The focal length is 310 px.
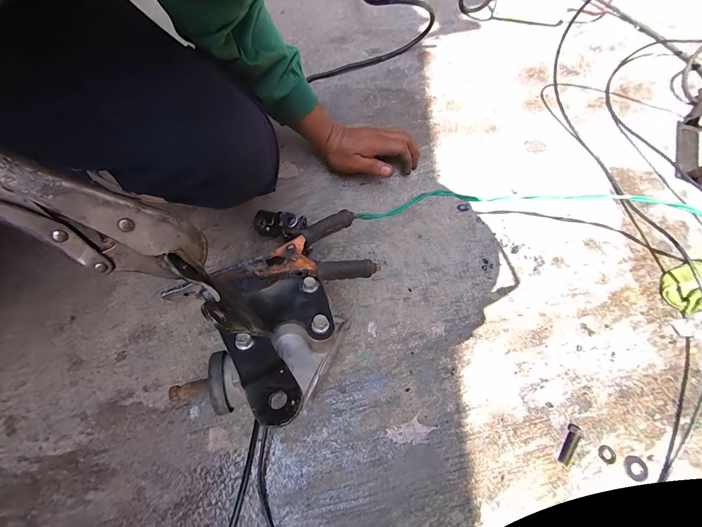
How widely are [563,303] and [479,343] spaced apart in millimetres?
148

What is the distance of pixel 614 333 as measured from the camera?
1.456ft

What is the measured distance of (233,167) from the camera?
336mm

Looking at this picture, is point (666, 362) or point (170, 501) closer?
point (170, 501)

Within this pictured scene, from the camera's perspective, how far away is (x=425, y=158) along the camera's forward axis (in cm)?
53.5

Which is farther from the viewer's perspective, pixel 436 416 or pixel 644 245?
pixel 644 245

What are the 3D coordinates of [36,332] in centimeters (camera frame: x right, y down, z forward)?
(-43.1, 9.5, 42.6)

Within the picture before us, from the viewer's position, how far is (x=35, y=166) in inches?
7.29

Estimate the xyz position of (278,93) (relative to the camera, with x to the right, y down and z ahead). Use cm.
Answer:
(-9.4, -22.2, 40.5)

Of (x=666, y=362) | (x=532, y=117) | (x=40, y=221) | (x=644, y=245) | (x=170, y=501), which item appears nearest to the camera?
(x=40, y=221)

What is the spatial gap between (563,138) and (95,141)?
0.69 meters

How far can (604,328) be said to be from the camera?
1.466ft

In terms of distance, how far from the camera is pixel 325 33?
0.65 meters

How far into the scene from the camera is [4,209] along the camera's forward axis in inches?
7.22

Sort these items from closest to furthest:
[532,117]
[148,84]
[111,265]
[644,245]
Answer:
[111,265]
[148,84]
[644,245]
[532,117]

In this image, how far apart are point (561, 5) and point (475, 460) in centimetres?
90.5

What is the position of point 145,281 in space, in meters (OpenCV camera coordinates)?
(-0.298, 0.025, 0.450)

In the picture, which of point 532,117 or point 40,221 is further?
point 532,117

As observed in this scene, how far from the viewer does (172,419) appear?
15.33 inches

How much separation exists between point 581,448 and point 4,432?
0.72m

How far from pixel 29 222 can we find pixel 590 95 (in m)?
0.84

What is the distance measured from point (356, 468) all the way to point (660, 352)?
45.4 centimetres

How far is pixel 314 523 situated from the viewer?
35.8 centimetres
